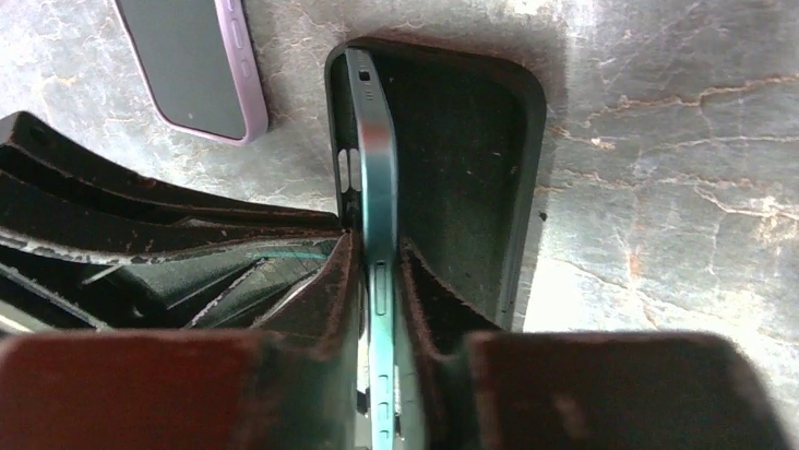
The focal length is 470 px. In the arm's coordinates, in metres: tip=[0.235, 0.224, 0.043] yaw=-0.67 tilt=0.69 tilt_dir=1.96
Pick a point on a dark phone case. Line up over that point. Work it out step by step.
Dark phone case: at (468, 106)
Spot straight below the gripper: (428, 198)
Gap right in the picture ≈ 0.013 m
Gap up in the picture ≈ 0.040 m
Picture right, in the arm's axes = (cos(yaw), sin(yaw)) = (cos(-0.67), sin(-0.67)) = (0.784, -0.621)
Picture up, in the arm's axes = (-sin(yaw), cos(yaw)) = (0.621, 0.784)
Move = gap right × picture right + gap up × picture up = 0.013 × (0.784, -0.621) + 0.040 × (0.621, 0.784) = (0.035, 0.023) m
New position = tip + move = (0.235, 0.224) + (0.035, 0.023) = (0.270, 0.247) m
Length of the move = √(0.035² + 0.023²) = 0.042 m
Lined up before the move (within 0.02 m)? 0.042 ≥ 0.02, so no
